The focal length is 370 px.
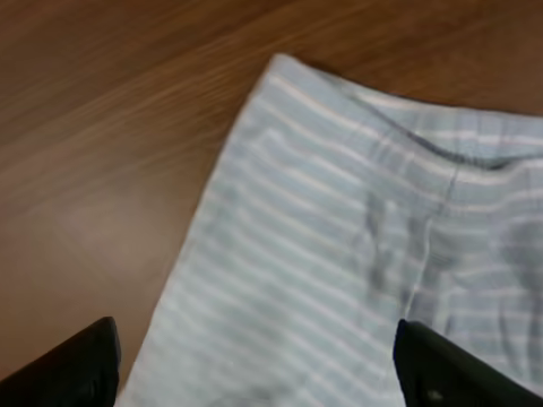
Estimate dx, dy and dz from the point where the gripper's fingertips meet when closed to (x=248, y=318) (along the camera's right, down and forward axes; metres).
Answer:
(-0.010, 0.021, 0.082)

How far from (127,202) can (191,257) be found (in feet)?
0.149

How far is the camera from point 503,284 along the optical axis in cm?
15.0

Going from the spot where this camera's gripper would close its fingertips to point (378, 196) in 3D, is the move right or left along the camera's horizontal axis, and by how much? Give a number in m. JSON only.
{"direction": "right", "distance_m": 0.048}

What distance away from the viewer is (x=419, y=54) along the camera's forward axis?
15.5 centimetres

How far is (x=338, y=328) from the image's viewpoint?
167 millimetres

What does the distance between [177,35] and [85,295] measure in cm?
14.6

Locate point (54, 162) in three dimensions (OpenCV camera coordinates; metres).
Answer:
(-0.120, -0.023, 0.200)

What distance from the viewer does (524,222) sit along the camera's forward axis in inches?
5.81

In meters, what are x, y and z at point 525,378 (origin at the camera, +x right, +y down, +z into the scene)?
(0.103, 0.071, 0.150)

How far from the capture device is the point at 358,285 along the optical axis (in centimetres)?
16.4

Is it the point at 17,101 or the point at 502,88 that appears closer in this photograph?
the point at 502,88

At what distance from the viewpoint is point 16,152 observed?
0.678 feet

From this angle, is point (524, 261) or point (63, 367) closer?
point (63, 367)

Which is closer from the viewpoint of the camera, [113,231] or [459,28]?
[459,28]

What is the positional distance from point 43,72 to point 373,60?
17.6 centimetres

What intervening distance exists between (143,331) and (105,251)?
0.047m

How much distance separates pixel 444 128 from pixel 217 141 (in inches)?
3.97

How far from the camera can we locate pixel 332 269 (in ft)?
0.547

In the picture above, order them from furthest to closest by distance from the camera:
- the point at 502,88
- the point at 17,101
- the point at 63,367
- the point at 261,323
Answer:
the point at 17,101 → the point at 261,323 → the point at 502,88 → the point at 63,367

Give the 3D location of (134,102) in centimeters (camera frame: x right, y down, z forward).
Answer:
(-7.1, -5.2, 18.7)

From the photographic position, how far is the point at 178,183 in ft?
0.601

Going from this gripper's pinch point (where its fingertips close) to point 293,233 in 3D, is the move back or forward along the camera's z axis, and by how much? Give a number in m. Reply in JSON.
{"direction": "forward", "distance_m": 0.075}

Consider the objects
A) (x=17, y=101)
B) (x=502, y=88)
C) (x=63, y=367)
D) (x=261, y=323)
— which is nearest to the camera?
(x=63, y=367)

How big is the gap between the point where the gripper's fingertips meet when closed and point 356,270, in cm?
8.0

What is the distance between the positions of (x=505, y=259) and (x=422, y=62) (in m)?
0.088

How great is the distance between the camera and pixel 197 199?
18.1cm
